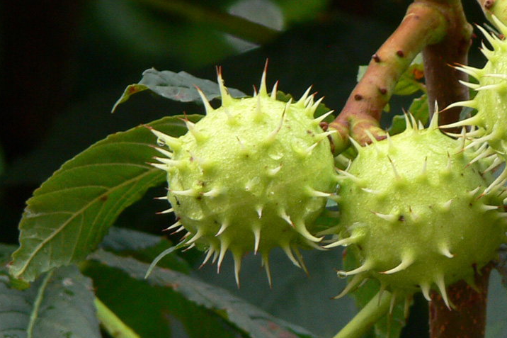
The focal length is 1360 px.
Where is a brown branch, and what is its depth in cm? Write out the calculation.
Pixel: (385, 75)
Edges: (335, 151), (432, 5)
Size in the image = √((432 − 335)² + (151 − 5)²) = 175 px
Physical size ≈ 4.6 cm
Depth = focal length × physical size / size in the image = 1360 × 4.6 / 175 = 35.7 cm
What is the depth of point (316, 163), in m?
0.343
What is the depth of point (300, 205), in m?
0.341
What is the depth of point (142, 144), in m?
0.392
